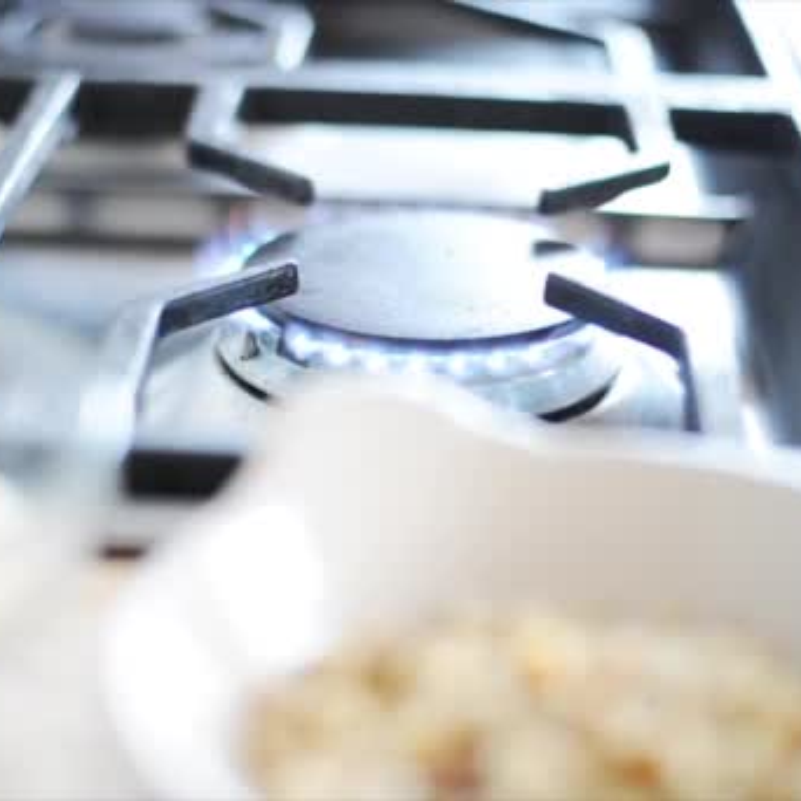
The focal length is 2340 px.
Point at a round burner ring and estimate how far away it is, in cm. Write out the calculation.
Position in the image: (425, 310)
Edges: (237, 315), (612, 343)
Size in pixels = sqrt((612 - 237)**2 + (343 - 315)**2) = 376 px
Physical size ~ 9.6 cm
Depth = focal length * physical size / size in pixels = 2340 * 9.6 / 376 = 59.7 cm
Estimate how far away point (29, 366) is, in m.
0.49
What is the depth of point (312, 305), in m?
0.60
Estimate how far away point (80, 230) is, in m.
0.67
